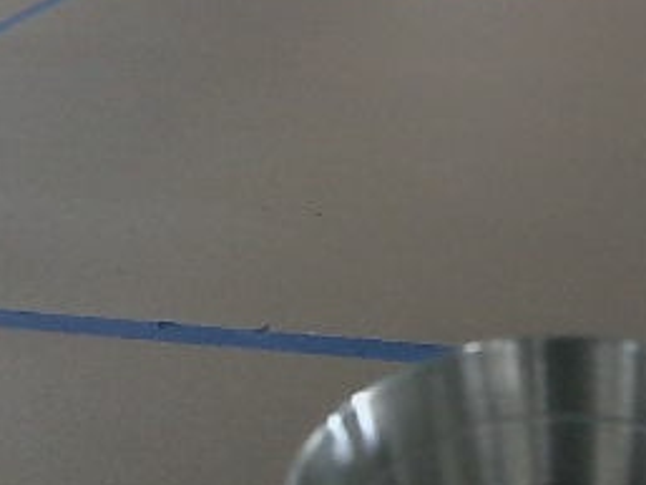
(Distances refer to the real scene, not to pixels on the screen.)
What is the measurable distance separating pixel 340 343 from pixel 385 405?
0.22m

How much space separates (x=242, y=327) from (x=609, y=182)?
153 mm

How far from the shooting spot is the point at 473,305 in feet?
1.18

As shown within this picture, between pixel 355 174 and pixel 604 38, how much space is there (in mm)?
197

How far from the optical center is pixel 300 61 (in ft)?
1.92

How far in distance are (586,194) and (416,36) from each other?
8.51 inches

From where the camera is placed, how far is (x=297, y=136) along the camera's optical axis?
49.6 cm

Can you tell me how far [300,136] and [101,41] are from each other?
0.19 meters

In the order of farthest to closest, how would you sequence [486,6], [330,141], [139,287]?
1. [486,6]
2. [330,141]
3. [139,287]

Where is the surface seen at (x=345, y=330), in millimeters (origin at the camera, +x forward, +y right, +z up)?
(353, 7, -26)

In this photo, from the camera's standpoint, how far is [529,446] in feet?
0.44

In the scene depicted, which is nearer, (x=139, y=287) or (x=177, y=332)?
(x=177, y=332)

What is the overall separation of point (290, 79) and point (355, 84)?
0.108 feet

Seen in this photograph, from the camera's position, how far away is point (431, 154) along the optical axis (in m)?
0.47

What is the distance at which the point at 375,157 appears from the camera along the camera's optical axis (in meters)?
0.47

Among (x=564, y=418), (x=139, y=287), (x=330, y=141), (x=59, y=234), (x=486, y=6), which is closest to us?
(x=564, y=418)

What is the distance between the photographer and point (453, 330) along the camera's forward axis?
1.137 feet

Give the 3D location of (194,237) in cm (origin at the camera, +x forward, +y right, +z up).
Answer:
(41.9, -4.4, 0.2)

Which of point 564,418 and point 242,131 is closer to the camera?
point 564,418

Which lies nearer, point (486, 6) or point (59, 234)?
point (59, 234)

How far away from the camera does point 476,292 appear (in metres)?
0.36

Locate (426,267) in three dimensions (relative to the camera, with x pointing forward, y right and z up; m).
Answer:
(0.383, 0.034, -0.008)

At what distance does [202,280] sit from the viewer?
0.39 metres
